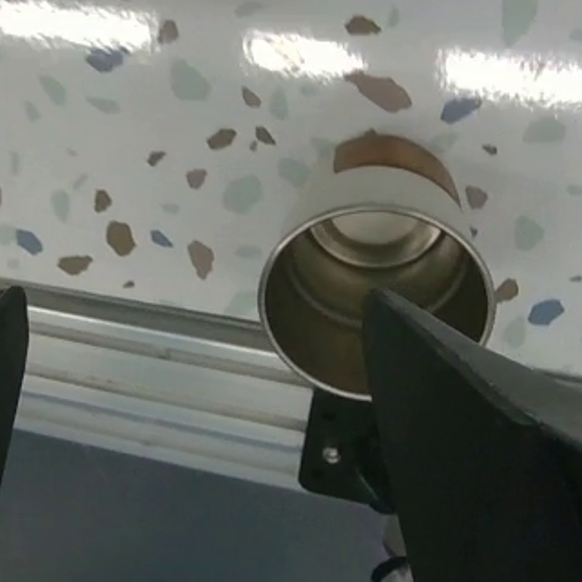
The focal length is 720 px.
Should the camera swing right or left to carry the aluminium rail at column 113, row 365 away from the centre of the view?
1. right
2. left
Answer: 1
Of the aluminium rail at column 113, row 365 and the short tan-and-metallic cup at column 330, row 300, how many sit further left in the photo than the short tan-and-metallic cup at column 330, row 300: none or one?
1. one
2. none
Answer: 1
